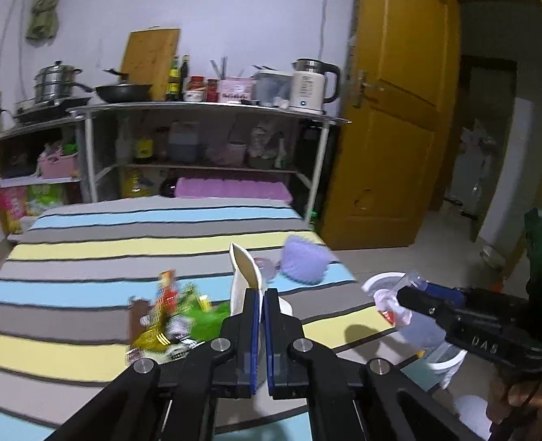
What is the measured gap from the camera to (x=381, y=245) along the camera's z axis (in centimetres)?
149.7

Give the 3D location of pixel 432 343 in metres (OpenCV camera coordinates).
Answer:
(0.342, 0.253, 0.390)

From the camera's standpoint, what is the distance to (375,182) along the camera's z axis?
126.1 centimetres

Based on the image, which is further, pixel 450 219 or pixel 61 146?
pixel 450 219

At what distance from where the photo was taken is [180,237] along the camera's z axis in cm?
40.0

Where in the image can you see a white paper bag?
[245, 271]

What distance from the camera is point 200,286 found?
1.005 ft

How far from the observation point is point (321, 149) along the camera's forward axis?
1.024 m

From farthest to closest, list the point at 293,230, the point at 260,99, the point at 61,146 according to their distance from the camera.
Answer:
the point at 260,99 → the point at 61,146 → the point at 293,230

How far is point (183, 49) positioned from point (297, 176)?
97.7cm

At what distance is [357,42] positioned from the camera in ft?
2.918

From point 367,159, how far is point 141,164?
1.165 meters

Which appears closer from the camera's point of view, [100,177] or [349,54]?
[100,177]

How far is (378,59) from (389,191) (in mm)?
743

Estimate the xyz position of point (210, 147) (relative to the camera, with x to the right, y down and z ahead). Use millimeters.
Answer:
(-311, -378, 1215)

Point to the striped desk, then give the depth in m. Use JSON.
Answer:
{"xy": [65, 348], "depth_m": 0.168}

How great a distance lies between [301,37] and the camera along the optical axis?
1.146 meters

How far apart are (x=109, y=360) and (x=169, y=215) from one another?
0.316 meters

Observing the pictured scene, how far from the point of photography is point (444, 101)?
1116 mm
